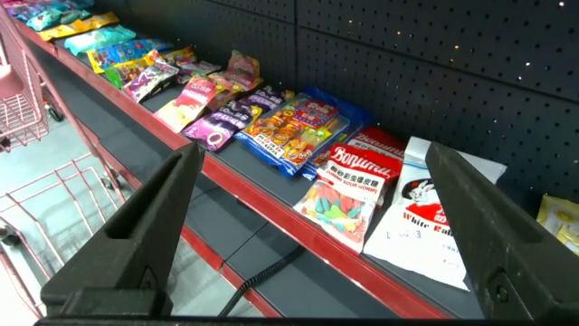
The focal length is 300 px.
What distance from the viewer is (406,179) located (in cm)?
48.5

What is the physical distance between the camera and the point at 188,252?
102.6cm

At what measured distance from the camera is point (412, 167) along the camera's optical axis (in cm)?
49.9

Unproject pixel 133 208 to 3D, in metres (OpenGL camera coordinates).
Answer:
(-0.047, -0.013, -0.088)

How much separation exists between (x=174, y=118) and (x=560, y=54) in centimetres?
69.7

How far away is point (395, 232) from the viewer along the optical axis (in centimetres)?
44.7

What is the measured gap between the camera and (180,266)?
3.287 ft

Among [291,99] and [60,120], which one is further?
[60,120]

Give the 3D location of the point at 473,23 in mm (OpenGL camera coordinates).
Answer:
(275, 213, -452)

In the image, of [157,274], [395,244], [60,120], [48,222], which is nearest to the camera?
[157,274]

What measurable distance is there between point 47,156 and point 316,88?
1.320m

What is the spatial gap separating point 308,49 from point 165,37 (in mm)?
656

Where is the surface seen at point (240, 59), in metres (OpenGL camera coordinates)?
(-0.144, 0.297, -0.840)

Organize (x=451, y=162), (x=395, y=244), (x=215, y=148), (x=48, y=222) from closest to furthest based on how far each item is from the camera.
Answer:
(x=451, y=162) → (x=395, y=244) → (x=215, y=148) → (x=48, y=222)

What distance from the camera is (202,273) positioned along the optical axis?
97.2cm

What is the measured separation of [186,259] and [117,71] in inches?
24.49

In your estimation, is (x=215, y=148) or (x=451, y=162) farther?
(x=215, y=148)

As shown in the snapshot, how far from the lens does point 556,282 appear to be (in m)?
0.068

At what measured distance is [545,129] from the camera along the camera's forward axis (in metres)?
0.474

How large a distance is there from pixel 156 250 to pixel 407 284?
0.410m

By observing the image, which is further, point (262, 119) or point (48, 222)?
point (48, 222)

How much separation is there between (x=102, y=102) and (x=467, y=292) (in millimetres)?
1678

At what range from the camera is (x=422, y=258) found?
0.423 m
